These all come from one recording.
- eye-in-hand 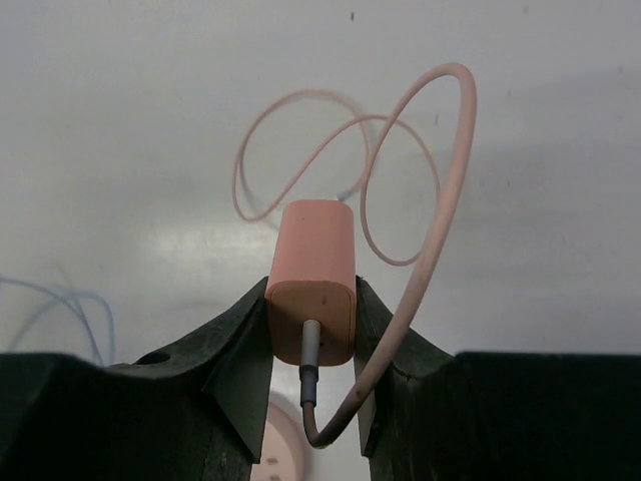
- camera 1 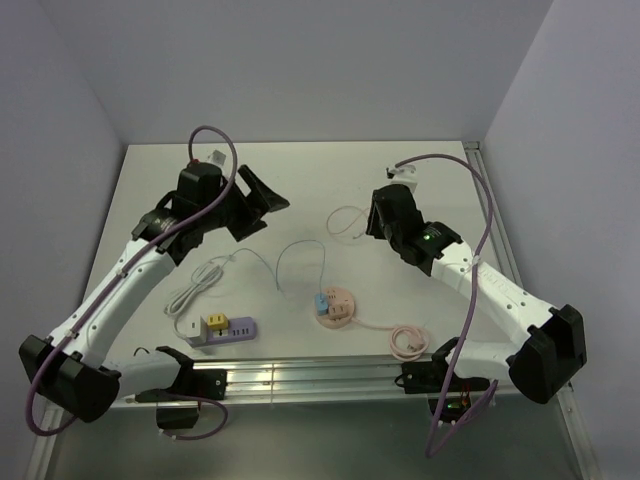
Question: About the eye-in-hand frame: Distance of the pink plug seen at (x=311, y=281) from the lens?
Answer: Roughly 11 centimeters.

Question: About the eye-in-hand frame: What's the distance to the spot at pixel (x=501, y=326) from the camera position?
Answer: Depth: 31 centimeters.

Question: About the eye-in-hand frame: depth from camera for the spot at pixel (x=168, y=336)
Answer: About 35 centimeters.

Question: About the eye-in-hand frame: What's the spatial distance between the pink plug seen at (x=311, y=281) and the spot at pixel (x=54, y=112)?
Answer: Straight line: 41 centimeters.

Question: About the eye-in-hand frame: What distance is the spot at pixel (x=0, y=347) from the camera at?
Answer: Close to 38 centimeters.

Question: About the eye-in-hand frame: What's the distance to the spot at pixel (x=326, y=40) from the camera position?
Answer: 35 centimeters from the camera.

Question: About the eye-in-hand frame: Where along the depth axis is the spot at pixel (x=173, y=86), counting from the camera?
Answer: I'd say 37 centimeters.

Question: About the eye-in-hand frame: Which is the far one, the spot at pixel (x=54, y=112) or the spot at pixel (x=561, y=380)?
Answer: The spot at pixel (x=54, y=112) is further.

